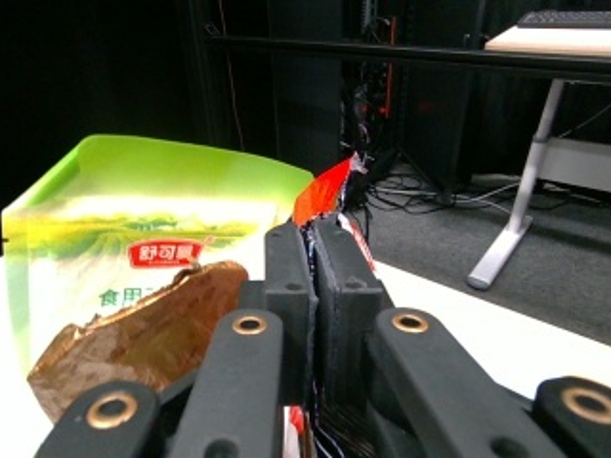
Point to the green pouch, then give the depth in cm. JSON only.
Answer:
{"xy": [144, 249], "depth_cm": 21.5}

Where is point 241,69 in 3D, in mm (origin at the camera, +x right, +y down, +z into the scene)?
(-219, -540, 1390)

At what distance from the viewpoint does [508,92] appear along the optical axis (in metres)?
1.800

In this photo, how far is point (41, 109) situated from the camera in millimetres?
961

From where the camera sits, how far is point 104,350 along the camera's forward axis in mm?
131

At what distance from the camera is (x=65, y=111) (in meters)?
1.013

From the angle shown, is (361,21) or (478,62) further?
(361,21)

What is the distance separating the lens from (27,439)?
10.85 inches

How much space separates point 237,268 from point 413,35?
1827mm

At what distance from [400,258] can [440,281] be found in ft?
0.551

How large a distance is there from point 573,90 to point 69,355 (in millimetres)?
1837

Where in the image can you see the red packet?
(325,195)

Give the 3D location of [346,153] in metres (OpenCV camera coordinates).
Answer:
(0.163, -0.309, 1.720)

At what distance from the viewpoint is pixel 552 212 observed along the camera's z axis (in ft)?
5.879

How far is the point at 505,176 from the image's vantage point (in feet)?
6.476

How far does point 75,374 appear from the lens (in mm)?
131

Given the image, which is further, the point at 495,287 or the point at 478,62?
the point at 495,287

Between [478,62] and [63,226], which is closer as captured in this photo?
[63,226]

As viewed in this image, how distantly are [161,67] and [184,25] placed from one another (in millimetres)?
141
